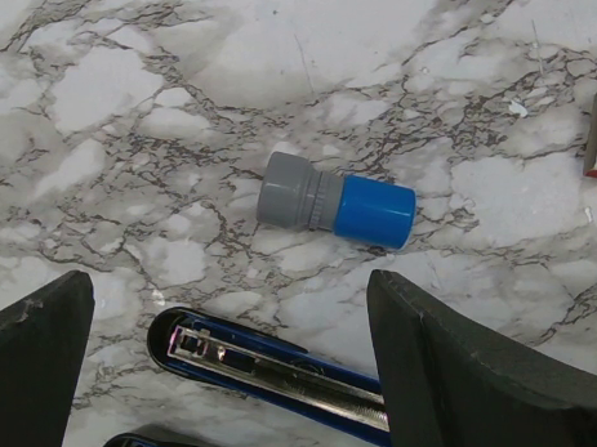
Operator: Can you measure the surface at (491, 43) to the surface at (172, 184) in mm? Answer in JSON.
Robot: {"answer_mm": 167}
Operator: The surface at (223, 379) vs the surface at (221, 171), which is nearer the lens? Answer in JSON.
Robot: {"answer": "surface at (223, 379)"}
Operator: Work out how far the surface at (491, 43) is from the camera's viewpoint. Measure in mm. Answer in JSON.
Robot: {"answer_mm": 270}
